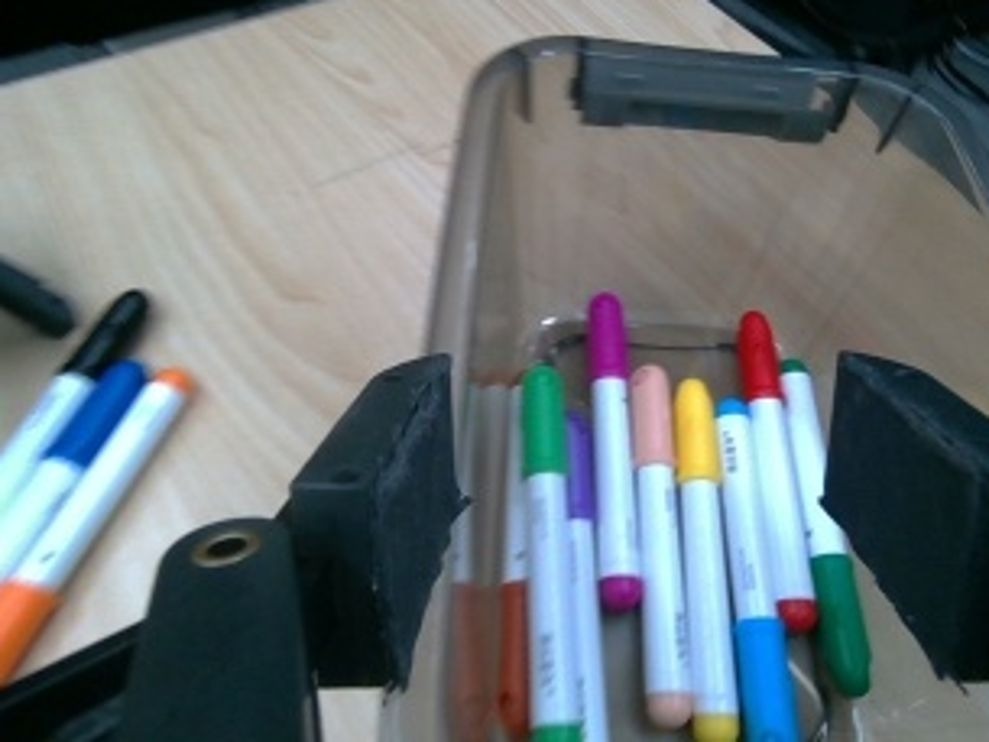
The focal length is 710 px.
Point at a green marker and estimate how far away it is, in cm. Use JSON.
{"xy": [844, 643], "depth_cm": 24.0}
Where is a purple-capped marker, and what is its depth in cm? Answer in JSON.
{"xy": [620, 552], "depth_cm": 24.9}
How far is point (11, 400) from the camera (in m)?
0.278
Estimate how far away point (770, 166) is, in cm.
26.8
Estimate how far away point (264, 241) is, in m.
0.336
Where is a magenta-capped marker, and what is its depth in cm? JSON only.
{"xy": [604, 306], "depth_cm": 30.9}
